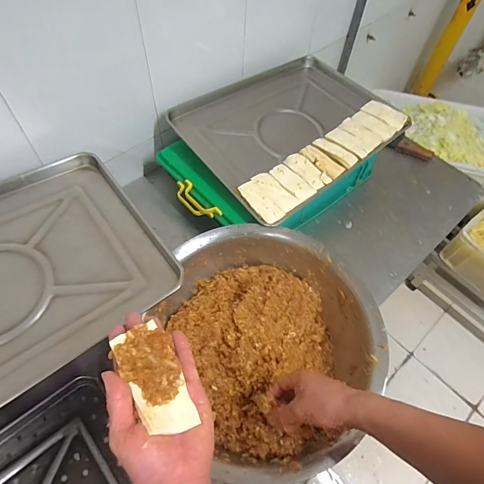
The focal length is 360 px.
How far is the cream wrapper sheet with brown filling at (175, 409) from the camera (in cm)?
39.0
